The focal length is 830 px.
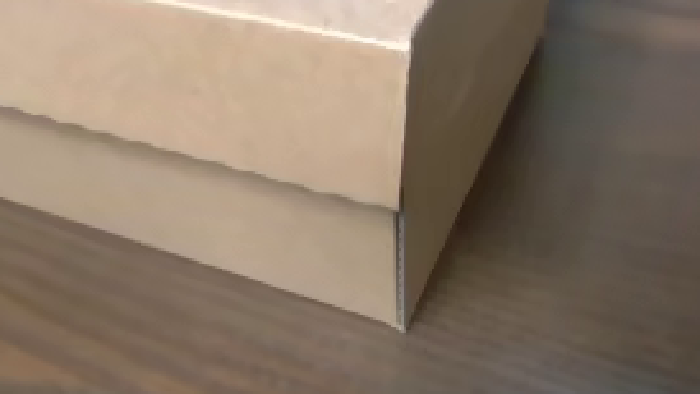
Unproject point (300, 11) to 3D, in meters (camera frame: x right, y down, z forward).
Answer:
(-0.010, -0.035, 0.162)

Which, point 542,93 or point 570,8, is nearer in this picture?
point 542,93

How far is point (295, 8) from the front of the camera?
0.163m

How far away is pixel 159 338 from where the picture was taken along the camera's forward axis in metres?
0.236

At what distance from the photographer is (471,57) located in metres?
0.205

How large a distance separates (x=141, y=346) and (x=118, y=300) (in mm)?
20

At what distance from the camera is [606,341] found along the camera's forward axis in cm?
22.9

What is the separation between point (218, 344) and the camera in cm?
23.4

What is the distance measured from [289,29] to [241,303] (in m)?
0.105

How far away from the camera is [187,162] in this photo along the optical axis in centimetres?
21.0

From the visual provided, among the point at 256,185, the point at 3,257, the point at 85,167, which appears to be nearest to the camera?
the point at 256,185

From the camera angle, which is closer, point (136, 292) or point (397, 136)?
point (397, 136)

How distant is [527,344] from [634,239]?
0.155 ft

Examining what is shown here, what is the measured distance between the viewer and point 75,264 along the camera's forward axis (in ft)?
0.840

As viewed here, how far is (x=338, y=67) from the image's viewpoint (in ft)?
0.532

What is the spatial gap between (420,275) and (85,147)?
9.9 centimetres

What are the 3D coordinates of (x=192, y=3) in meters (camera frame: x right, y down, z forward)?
(-0.032, -0.038, 0.167)

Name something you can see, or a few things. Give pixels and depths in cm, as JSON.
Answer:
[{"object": "container", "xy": [169, 16], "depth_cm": 17.0}]
